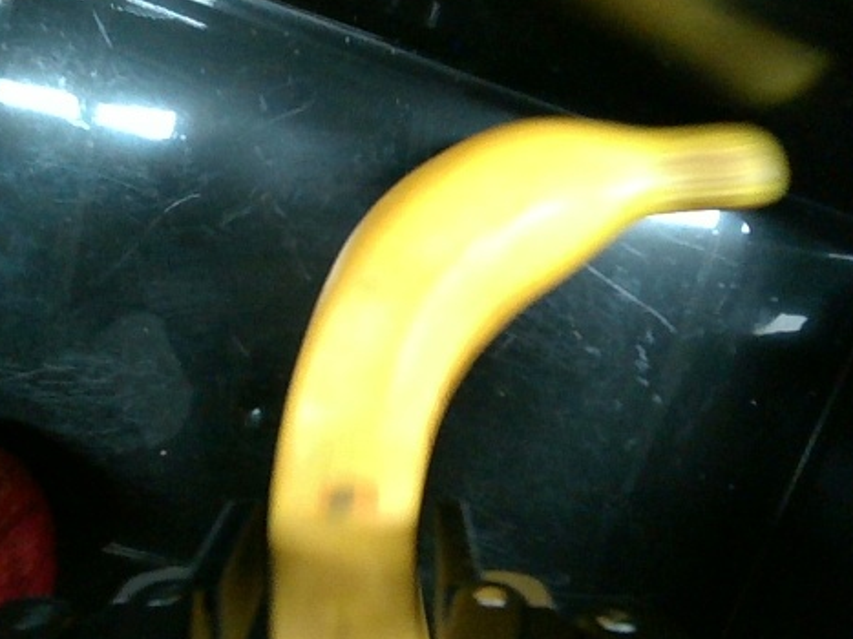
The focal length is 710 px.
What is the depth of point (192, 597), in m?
0.117
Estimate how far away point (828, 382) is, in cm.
19.6
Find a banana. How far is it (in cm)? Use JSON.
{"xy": [402, 386], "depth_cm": 12.7}
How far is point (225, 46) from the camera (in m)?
0.187
